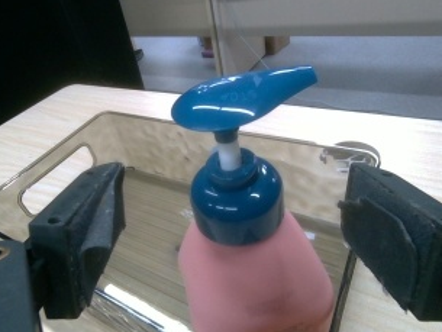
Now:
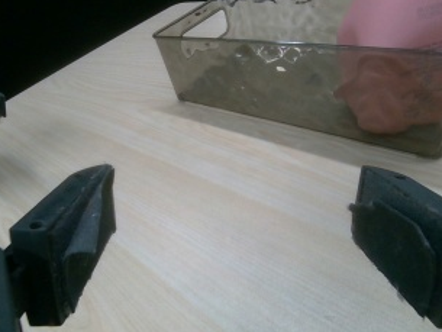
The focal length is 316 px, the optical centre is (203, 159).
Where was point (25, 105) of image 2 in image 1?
out of view
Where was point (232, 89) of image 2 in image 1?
hidden
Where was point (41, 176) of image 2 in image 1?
out of view
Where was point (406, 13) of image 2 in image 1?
[232, 310]
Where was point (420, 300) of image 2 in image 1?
on the gripper
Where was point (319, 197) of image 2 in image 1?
out of view
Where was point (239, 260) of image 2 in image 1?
out of view
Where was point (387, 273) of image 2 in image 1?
on the gripper
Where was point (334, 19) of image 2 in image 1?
hidden
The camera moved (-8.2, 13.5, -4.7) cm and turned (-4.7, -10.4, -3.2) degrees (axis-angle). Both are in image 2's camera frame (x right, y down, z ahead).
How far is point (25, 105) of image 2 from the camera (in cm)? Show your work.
Match in image 1: out of view, so can't triangulate
Estimated depth ≈ 47.9 cm
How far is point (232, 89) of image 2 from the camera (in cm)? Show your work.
Match in image 1: hidden, so can't triangulate
Estimated depth ≈ 28.9 cm
